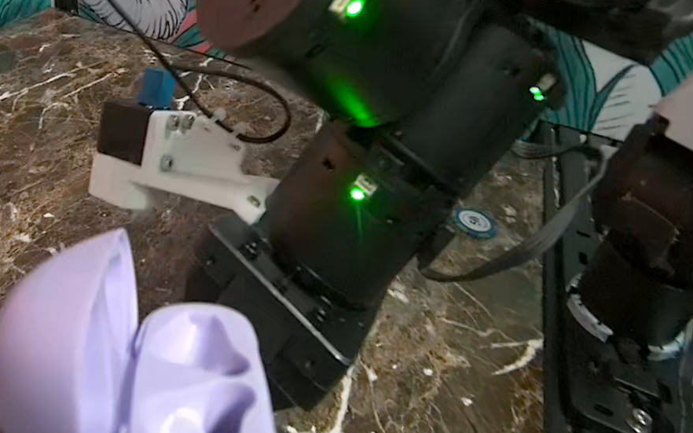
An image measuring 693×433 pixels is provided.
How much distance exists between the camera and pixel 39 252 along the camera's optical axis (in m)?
0.377

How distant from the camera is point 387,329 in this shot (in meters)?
0.418

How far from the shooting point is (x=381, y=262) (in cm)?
20.6

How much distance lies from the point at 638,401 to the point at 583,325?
0.055 m

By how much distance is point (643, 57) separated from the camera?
0.597 feet

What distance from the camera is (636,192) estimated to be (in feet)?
1.268

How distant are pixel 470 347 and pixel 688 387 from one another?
4.89 inches

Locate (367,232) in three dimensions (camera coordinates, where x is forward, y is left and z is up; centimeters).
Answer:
(19.8, -0.5, -0.4)

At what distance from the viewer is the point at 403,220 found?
19.8cm

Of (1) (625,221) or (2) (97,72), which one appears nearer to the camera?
(1) (625,221)

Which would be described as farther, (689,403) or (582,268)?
(582,268)

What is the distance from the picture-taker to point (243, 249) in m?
0.194

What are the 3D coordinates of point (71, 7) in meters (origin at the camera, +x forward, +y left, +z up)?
(0.789, 0.462, 0.332)

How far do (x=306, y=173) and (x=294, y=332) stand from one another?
0.055m

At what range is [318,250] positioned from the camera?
20.1cm

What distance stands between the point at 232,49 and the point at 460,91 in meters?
0.081

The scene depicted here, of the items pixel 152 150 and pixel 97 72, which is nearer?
pixel 152 150

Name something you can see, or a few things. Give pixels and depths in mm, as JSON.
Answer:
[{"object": "open charging case", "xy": [189, 431], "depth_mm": 70}]
